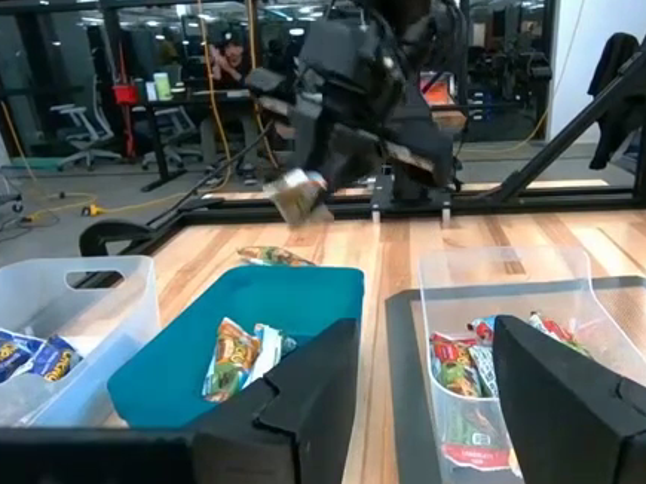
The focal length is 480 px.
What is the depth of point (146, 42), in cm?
352.5
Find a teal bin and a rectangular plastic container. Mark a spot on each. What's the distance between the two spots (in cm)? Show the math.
Teal bin: at (297, 299), depth ≈ 43.8 cm
Rectangular plastic container: at (27, 302), depth ≈ 44.6 cm
Offset in the image plane ≈ 25.6 cm
Depth offset = 44.6 - 43.8 = 0.8 cm
Straight-line distance = sqrt(offset in the image plane^2 + depth offset^2) = sqrt(25.6^2 + 0.8^2) = 25.6 cm
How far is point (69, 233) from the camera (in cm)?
283.2
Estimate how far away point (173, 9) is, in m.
3.45
